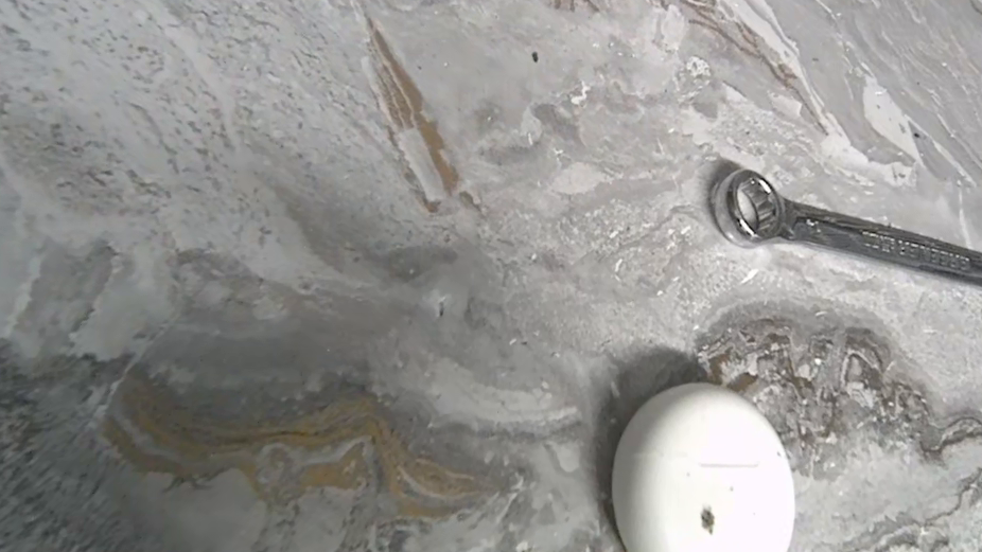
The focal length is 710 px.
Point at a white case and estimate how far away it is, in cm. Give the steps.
Location: (703, 493)
Endpoints: (611, 495), (795, 495)
Size in pixels = 795 − 611 = 184 px
Physical size ≈ 4.8 cm
Depth = focal length × physical size / size in pixels = 710 × 4.8 / 184 = 18.5 cm
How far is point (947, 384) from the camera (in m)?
0.245
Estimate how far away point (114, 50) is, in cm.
15.9
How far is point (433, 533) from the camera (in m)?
0.159
